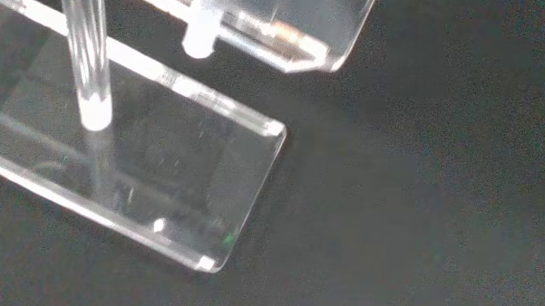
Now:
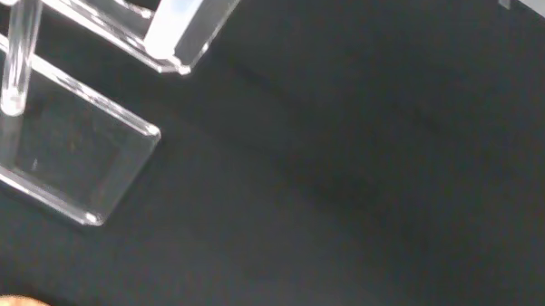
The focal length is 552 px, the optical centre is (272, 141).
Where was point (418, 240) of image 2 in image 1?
out of view
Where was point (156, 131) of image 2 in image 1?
[279, 129]
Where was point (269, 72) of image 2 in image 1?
[420, 29]
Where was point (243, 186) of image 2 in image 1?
[404, 194]
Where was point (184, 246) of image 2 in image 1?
[334, 289]
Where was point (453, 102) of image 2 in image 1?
out of view
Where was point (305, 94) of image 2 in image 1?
[472, 53]
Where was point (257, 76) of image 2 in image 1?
[405, 36]
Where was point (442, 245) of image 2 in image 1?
out of view
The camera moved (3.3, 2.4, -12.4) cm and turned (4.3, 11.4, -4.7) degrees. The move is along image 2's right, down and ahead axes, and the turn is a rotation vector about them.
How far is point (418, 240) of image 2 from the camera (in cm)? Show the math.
Same point in image 1: out of view, so can't triangulate
Estimated depth ≈ 52.8 cm
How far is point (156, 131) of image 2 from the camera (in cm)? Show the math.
Same point in image 1: (279, 129)
Lens distortion: small
With the camera's turn undone = (279, 129) rotated by (-4.3, -11.4, 4.7) degrees = (167, 167)
Shift in y = 167 − 131 = 36 px
Pixels from centre = 167 − 141 = 26 px
Depth = (focal length × move down − pixels from centre × move ahead) / shift = (552 × 2.4 − 26 × (-12.4)) / 36 = (1324.8 − (-322.4)) / 36 = 1647.2 / 36 = 45.8 cm
